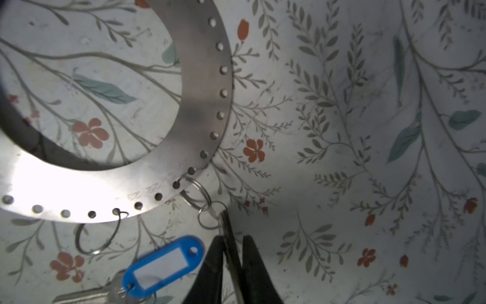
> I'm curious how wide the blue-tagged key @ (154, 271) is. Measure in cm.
About 2.2 centimeters.
